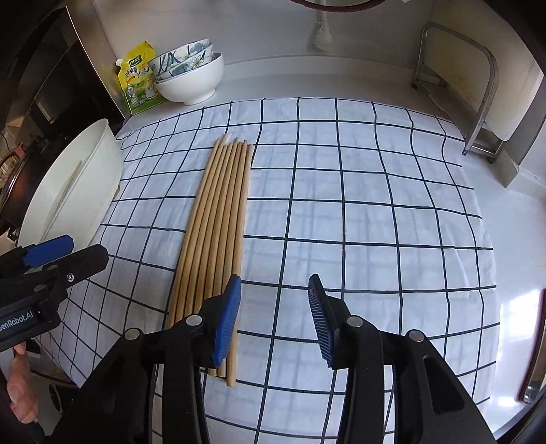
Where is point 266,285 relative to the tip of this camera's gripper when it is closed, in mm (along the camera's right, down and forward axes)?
(-7, 3, 27)

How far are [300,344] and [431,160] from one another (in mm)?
244

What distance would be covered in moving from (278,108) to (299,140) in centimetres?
5.5

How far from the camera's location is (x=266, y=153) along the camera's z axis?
22.1cm

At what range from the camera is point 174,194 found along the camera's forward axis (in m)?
0.213

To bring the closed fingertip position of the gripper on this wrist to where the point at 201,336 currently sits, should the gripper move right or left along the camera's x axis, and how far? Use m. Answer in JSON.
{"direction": "left", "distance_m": 0.029}

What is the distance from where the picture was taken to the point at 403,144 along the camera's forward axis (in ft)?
0.659

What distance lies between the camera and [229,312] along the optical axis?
0.091 metres

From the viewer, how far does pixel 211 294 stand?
0.153 meters

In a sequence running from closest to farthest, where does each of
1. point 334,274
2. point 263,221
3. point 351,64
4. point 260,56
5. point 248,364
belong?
point 248,364, point 334,274, point 263,221, point 351,64, point 260,56

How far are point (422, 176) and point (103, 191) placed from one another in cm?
37.9

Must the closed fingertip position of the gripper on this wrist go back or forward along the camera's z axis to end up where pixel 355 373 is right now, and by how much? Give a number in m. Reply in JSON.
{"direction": "back", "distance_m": 0.077}

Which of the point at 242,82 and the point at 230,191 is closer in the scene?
the point at 230,191

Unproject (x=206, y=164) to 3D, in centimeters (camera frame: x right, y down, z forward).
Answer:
(-7.9, -8.0, 22.7)

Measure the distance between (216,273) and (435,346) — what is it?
0.187 meters

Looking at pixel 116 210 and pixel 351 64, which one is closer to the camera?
pixel 116 210

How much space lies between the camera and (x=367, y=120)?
0.206 m

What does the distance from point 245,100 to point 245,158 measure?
0.103 meters

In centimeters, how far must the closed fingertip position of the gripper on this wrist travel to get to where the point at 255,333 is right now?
4.1

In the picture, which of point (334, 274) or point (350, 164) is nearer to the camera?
point (334, 274)

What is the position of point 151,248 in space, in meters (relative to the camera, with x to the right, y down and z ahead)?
(-0.123, 0.016, 0.185)

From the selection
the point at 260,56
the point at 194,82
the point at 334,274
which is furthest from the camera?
the point at 260,56

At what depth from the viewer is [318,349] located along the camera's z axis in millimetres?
129

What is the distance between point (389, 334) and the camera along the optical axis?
7.2 centimetres

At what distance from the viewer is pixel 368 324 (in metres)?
0.073

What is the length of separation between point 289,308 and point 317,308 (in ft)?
0.177

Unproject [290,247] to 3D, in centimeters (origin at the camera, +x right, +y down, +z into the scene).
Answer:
(1.3, 1.2, 16.8)
